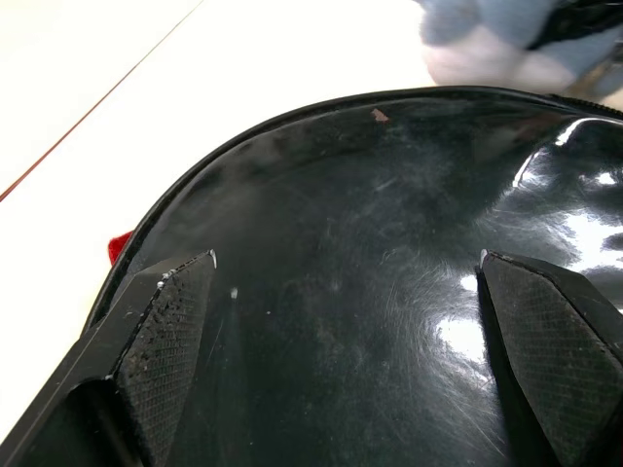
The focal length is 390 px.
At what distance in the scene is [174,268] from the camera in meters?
0.080

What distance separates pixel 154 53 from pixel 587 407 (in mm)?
293

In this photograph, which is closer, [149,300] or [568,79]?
[149,300]

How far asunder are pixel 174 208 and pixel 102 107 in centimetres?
13.7

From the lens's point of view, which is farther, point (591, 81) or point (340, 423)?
point (591, 81)

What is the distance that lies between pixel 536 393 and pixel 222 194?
0.354ft

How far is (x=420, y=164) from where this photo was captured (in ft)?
0.436

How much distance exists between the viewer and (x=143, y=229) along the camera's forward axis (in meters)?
0.133

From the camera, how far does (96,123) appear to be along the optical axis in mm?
217

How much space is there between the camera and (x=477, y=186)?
0.405 feet

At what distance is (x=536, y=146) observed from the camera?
0.124 metres

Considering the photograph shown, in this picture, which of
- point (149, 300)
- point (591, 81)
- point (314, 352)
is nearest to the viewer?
point (149, 300)

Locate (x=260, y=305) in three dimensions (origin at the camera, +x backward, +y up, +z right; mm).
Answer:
(-109, -20, -15)

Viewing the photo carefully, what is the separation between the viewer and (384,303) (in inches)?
4.04

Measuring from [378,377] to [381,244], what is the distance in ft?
0.132

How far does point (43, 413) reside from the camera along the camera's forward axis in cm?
5.1

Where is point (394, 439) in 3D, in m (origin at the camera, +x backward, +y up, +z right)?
(-0.086, -0.046, 0.018)

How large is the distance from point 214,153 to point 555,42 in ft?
0.423

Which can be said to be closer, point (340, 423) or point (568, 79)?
point (340, 423)

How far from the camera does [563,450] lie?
68 millimetres

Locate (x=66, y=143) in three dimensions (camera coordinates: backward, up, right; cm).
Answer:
(-20.9, 5.1, -13.6)

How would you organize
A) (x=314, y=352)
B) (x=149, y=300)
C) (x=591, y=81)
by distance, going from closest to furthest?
(x=149, y=300)
(x=314, y=352)
(x=591, y=81)

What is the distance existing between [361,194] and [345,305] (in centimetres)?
4.3
